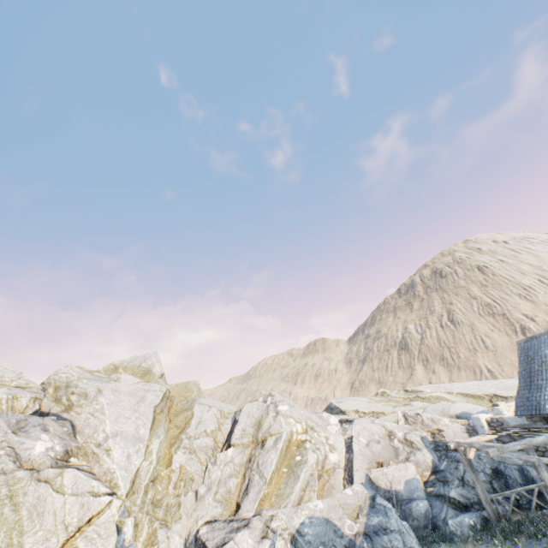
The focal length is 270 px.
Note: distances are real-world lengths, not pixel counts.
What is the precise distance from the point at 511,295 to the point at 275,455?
74743 mm

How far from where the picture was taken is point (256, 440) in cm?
1609

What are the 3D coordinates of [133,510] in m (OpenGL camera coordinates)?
(-6.25, -10.51, -12.16)

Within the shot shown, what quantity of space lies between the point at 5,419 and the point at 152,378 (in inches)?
313

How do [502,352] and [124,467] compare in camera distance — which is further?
[502,352]

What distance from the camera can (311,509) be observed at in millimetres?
11766

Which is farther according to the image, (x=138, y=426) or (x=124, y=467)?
(x=138, y=426)

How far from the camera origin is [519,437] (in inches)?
482

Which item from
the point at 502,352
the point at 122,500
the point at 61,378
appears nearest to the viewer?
the point at 122,500

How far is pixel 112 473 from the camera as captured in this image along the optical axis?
12.7 m

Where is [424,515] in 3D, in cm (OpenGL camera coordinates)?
(692, -1113, -1261)

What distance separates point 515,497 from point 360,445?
6983 mm

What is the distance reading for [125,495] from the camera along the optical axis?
12195mm

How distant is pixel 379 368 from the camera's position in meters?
74.8

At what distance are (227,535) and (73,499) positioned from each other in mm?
6597

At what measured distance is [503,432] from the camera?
38.2ft

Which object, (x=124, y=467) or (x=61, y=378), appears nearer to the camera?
(x=124, y=467)

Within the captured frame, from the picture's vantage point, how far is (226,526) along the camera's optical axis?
38.9 ft

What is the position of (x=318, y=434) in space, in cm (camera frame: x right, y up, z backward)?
(265, -963, -1644)

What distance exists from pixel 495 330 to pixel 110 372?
234 feet

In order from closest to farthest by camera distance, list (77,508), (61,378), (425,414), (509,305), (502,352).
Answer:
(77,508)
(61,378)
(425,414)
(502,352)
(509,305)

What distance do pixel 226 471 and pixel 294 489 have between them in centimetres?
406

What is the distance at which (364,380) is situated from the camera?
75.3 metres
